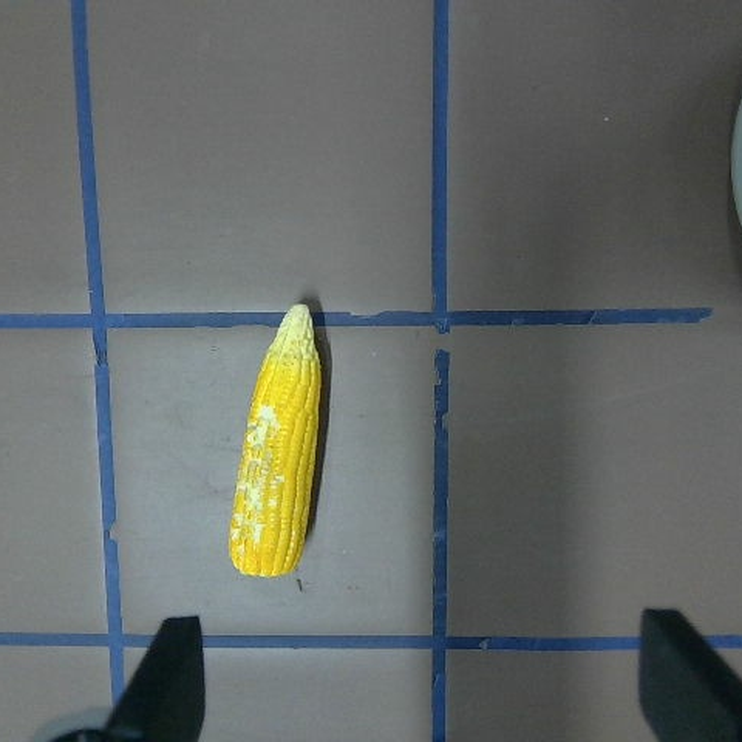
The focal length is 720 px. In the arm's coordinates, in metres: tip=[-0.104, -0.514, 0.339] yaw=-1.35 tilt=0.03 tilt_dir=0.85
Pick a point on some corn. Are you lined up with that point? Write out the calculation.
Corn: pixel (268, 526)
Going straight down, the gripper lands at: (389, 411)
Gap right in the image ~ -0.081 m
Gap up in the image ~ -0.069 m
Image right, in the arm's axes = (cos(yaw), sin(yaw)) = (cos(-1.35), sin(-1.35)) = (0.219, -0.976)
Image up, in the arm's axes = (-sin(yaw), cos(yaw)) = (0.976, 0.219)
Move = gap right * image right + gap up * image up = -0.081 * (0.219, -0.976) + (-0.069) * (0.976, 0.219) = (-0.085, 0.064) m
New position = tip + move = (-0.104, -0.514) + (-0.085, 0.064) = (-0.189, -0.450) m
Length of the move = sqrt((-0.085)**2 + 0.064**2) = 0.106 m
Lined up (within 0.02 m)? 0.106 >= 0.02, so no
